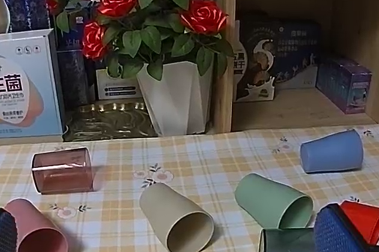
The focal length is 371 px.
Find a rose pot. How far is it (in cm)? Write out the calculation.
Location: (175, 99)
Endpoints: (145, 102), (210, 95)
Size in pixels = √((210 - 145)² + (102 - 95)²) = 65 px
Actual size ≈ 13.5 cm
Distance = focal length · actual size / size in pixels = 371 · 13.5 / 65 = 77.1 cm
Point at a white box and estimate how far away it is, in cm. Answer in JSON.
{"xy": [3, 94], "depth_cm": 78.1}
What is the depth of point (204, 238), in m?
0.474
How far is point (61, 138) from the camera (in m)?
0.824
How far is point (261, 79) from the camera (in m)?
0.946
